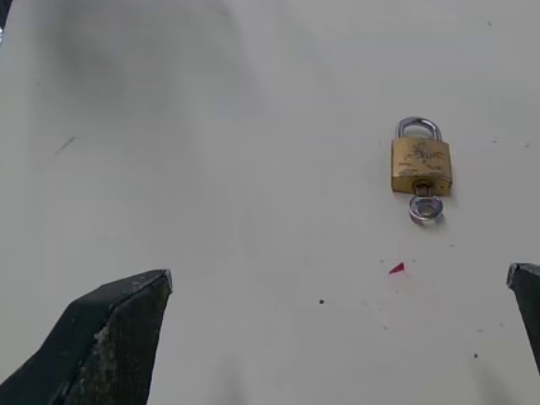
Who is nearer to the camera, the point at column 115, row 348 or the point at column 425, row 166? point at column 115, row 348
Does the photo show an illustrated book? no
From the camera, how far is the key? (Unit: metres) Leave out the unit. 0.200
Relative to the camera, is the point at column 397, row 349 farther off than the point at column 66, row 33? no
